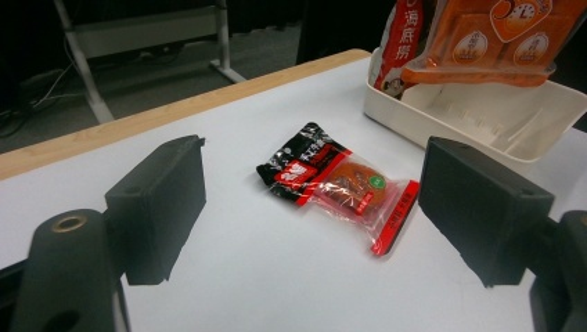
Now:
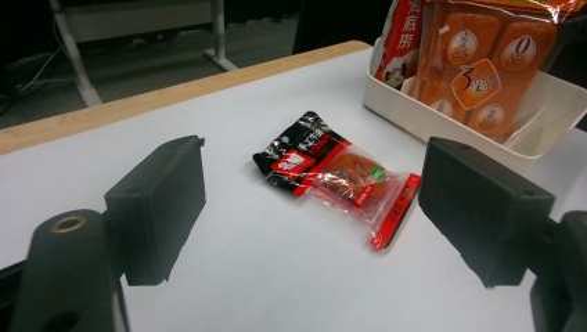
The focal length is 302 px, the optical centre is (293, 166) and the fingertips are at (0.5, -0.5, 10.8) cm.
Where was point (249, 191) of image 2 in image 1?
[253, 202]
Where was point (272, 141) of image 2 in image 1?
[274, 153]
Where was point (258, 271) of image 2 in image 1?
[262, 279]
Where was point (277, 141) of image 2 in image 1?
[280, 153]
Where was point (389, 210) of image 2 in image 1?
[389, 218]
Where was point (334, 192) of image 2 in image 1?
[335, 201]
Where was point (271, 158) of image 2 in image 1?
[274, 169]
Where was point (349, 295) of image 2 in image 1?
[351, 300]
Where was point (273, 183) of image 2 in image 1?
[276, 193]
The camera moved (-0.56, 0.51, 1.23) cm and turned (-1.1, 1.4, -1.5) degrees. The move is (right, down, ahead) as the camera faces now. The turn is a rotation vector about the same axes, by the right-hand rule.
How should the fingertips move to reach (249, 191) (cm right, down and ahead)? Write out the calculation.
Same point in image 1: (253, 202)
Lens distortion: small
Without the rotation = (253, 202) rotated by (1.1, -1.4, 1.5) degrees = (245, 195)
Parallax in x = 245 − 249 = -4 px, too small to triangulate
Estimated depth ≈ 29.5 cm
Right of the camera = (x − centre x) × depth / focal length = (249 − 293) × 29.5 / 302 = -4.3 cm
Down from the camera = (y − centre y) × depth / focal length = (191 − 166) × 29.5 / 302 = 2.4 cm
From the fingertips = (right, down, depth) − fingertips = (-4.3, 2.4, 29.5) − (0.5, -0.5, 10.8) = (-4.8, 2.9, 18.7) cm
Between the fingers? no
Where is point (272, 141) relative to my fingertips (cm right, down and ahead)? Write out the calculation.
Same point in image 1: (274, 153)
Lens distortion: small
Without the rotation = (274, 153) rotated by (1.1, -1.4, 1.5) degrees = (267, 147)
Parallax in y = 147 − 141 = 6 px, too small to triangulate
Estimated depth ≈ 35.5 cm
Right of the camera = (x − centre x) × depth / focal length = (272 − 293) × 35.5 / 302 = -2.5 cm
Down from the camera = (y − centre y) × depth / focal length = (141 − 166) × 35.5 / 302 = -2.9 cm
From the fingertips = (right, down, depth) − fingertips = (-2.5, -2.9, 35.5) − (0.5, -0.5, 10.8) = (-3.0, -2.4, 24.7) cm
Between the fingers? no
